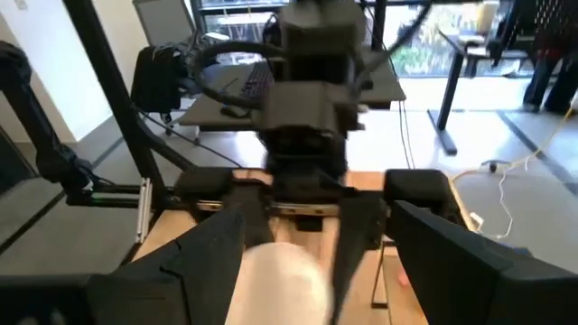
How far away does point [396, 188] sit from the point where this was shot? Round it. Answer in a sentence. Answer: The depth of point [396, 188] is 20 centimetres.
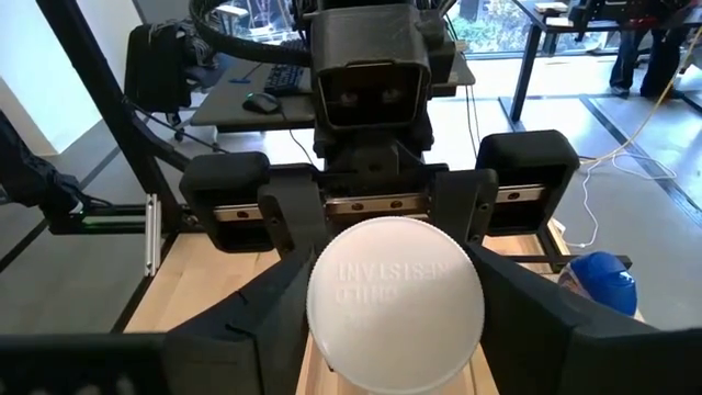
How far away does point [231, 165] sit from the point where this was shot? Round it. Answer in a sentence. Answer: The depth of point [231, 165] is 16 centimetres.
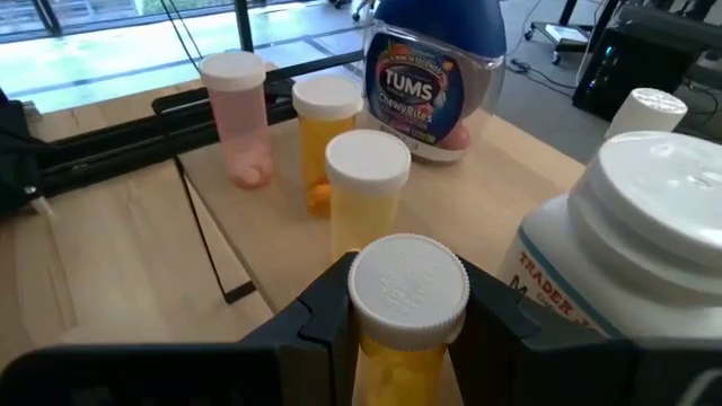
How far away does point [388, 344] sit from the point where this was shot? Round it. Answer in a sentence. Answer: The depth of point [388, 344] is 8 centimetres.
